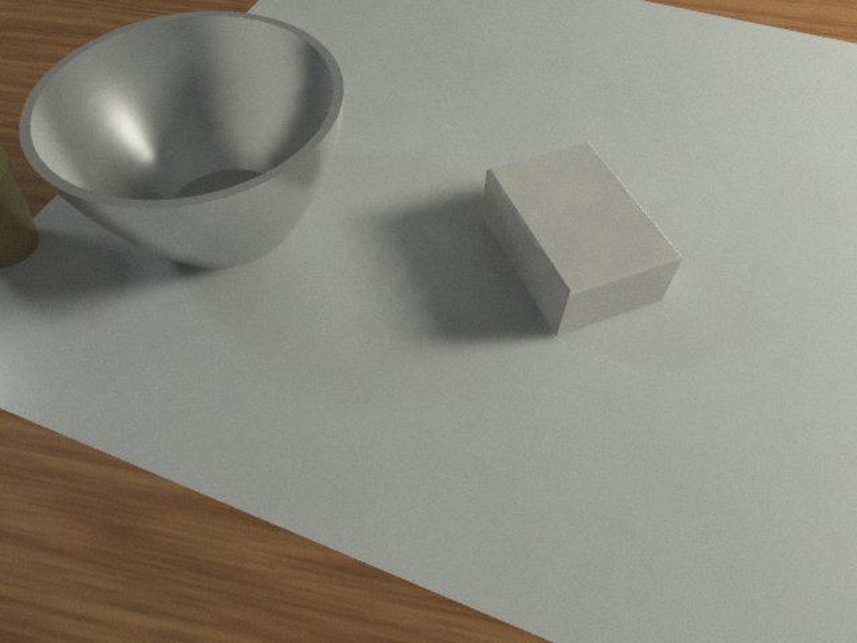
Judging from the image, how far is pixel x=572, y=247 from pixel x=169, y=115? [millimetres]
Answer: Roughly 220 millimeters
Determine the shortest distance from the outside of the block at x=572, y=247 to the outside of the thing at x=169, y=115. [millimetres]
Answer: Roughly 74 millimeters
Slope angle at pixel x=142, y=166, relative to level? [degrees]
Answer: Roughly 60 degrees
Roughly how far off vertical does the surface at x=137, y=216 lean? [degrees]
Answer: Roughly 9 degrees
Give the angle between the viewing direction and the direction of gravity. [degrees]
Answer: Roughly 35 degrees
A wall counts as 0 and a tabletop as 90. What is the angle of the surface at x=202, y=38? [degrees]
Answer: Roughly 13 degrees
